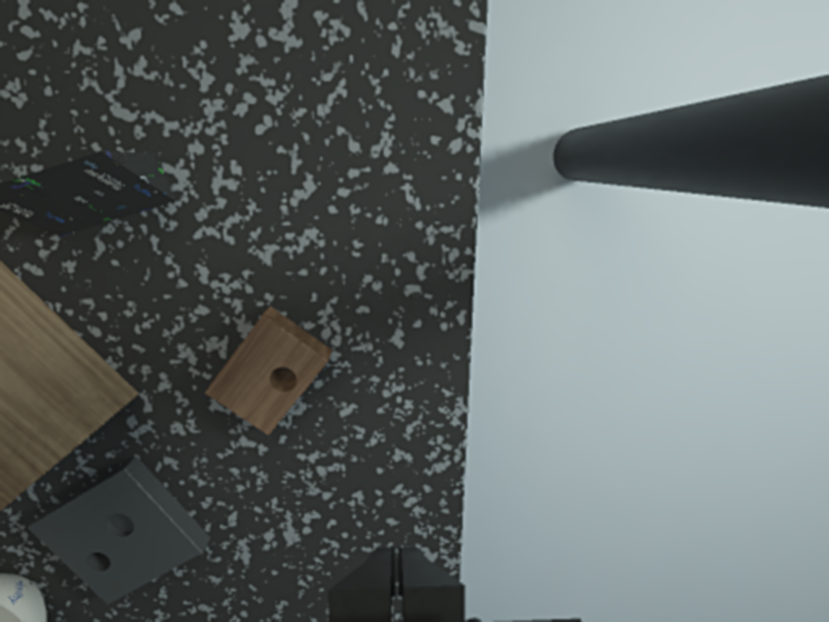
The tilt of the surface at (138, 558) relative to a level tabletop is 0 degrees.
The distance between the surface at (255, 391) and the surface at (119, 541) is 6 in.
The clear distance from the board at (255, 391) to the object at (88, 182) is 3 in.
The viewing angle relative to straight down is 17 degrees.
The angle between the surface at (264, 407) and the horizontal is 0 degrees.
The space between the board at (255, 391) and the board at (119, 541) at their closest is 3 in.
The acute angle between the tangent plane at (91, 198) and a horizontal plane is 61 degrees.
